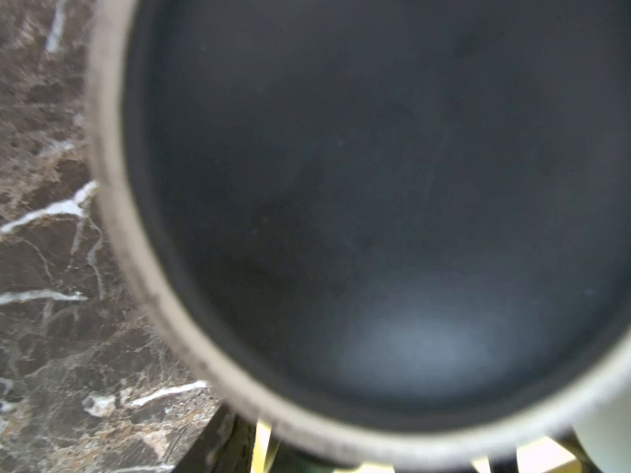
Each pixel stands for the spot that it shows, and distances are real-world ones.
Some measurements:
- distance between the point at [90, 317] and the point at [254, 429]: 124 millimeters
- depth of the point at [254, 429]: 85 millimeters
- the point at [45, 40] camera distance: 152 millimeters
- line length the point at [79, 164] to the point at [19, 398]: 123 millimeters
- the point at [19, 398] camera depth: 149 millimeters
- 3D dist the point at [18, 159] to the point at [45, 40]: 63 millimeters
